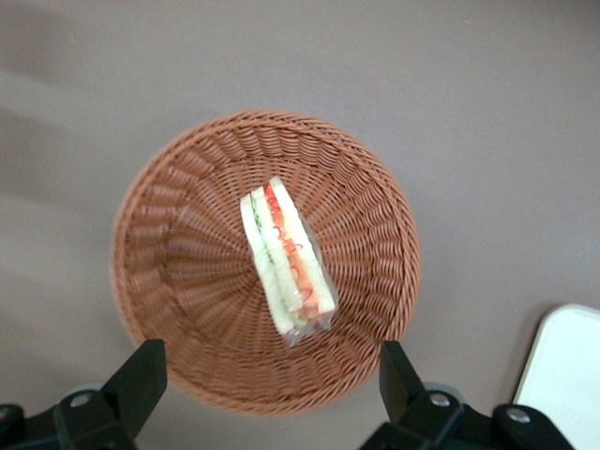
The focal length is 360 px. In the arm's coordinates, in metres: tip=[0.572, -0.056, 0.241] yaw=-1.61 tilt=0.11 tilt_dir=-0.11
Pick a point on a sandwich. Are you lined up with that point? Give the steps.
Sandwich: pixel (286, 263)
Spot straight below the gripper: (284, 290)
Gap right in the picture ≈ 0.001 m
Gap up in the picture ≈ 0.019 m
Picture right, in the arm's axes = (cos(yaw), sin(yaw)) = (cos(-1.61), sin(-1.61)) = (-0.039, -0.999)
Picture up, in the arm's axes = (-sin(yaw), cos(yaw)) = (0.999, -0.039)
Move = gap right × picture right + gap up × picture up = 0.001 × (-0.039, -0.999) + 0.019 × (0.999, -0.039) = (0.019, -0.002) m
New position = tip + move = (0.572, -0.056) + (0.019, -0.002) = (0.591, -0.058) m
Distance to move = √(0.019² + (-0.002)²) = 0.019 m
Lined up (within 0.02 m)? 0.019 < 0.02, so yes
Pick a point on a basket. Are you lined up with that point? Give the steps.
Basket: pixel (187, 272)
Spot straight below the gripper: (284, 290)
Gap right in the picture ≈ -0.107 m
Gap up in the picture ≈ -0.003 m
Picture right, in the arm's axes = (cos(yaw), sin(yaw)) = (cos(-1.61), sin(-1.61)) = (-0.039, -0.999)
Picture up, in the arm's axes = (-sin(yaw), cos(yaw)) = (0.999, -0.039)
Move = gap right × picture right + gap up × picture up = -0.107 × (-0.039, -0.999) + (-0.003) × (0.999, -0.039) = (0.001, 0.107) m
New position = tip + move = (0.572, -0.056) + (0.001, 0.107) = (0.573, 0.051) m
Distance to move = √(0.001² + 0.107²) = 0.107 m
Lined up (within 0.02 m)? 0.107 ≥ 0.02, so no
